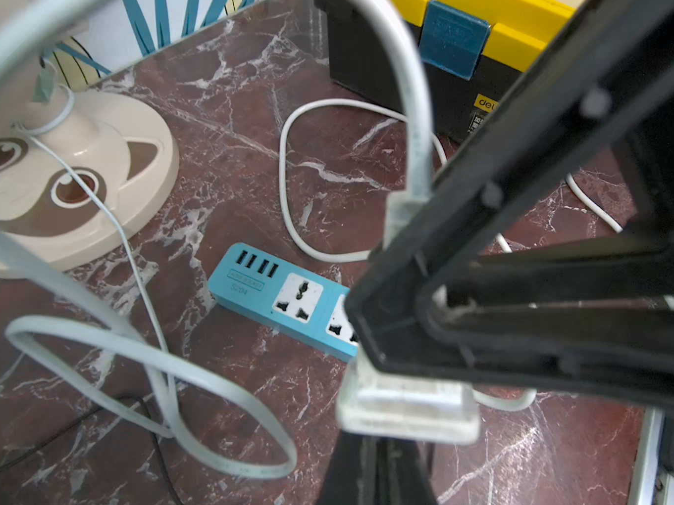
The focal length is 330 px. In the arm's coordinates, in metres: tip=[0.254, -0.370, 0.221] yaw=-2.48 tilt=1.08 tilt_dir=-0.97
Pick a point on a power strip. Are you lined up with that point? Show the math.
Power strip: at (263, 287)
Where the gripper would land if it went straight down: (340, 435)
Gap right in the image ≈ -0.075 m
Gap up in the image ≈ 0.100 m
Image right, in the arm's axes = (cos(yaw), sin(yaw)) = (cos(-2.48), sin(-2.48)) = (-0.789, -0.614)
Image up, in the arm's axes = (-sin(yaw), cos(yaw)) = (0.614, -0.789)
Move = gap right × image right + gap up × image up = -0.075 × (-0.789, -0.614) + 0.100 × (0.614, -0.789) = (0.121, -0.033) m
Target = tip + move = (0.254, -0.370) + (0.121, -0.033) = (0.375, -0.403) m
Distance to move = √(0.121² + (-0.033)²) = 0.125 m
Lined up (within 0.02 m)? 0.125 ≥ 0.02, so no
